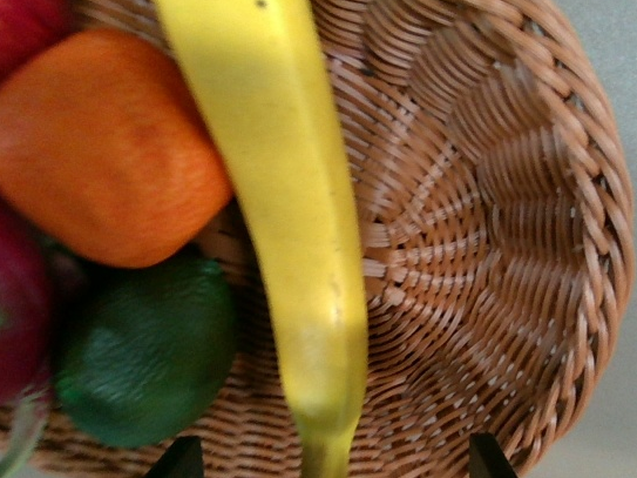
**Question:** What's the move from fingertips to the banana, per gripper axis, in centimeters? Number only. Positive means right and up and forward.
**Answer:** -2.0, 12.2, -3.4

